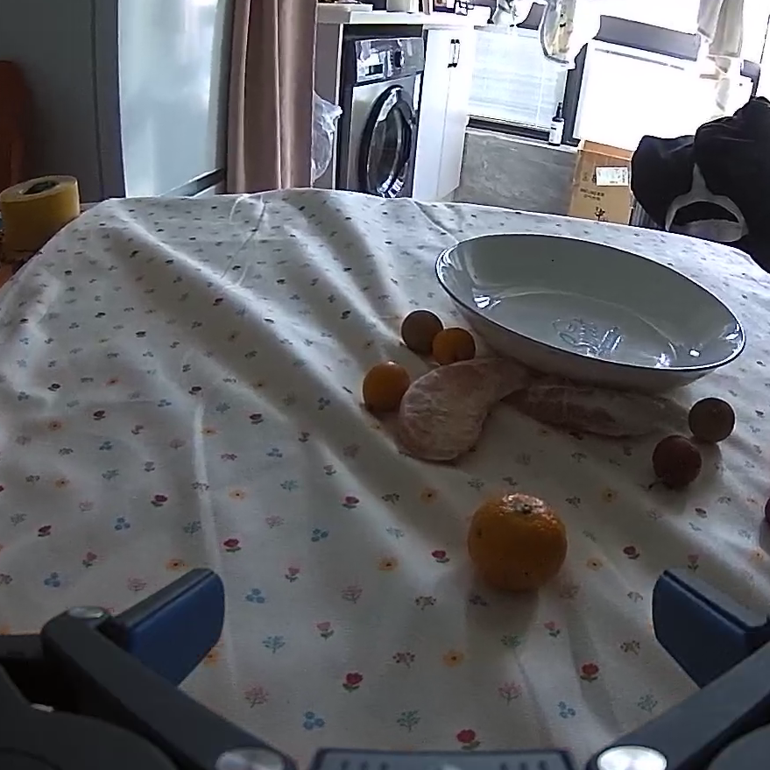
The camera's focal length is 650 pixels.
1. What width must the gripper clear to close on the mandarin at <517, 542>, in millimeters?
39 millimeters
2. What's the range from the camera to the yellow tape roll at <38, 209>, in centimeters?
48.3 centimeters
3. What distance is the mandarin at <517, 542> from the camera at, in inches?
9.7 inches
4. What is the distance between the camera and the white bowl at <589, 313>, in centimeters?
45.7 centimeters
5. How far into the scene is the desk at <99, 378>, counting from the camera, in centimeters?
34.2 centimeters
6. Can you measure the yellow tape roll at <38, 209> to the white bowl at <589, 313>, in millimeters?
482 millimeters
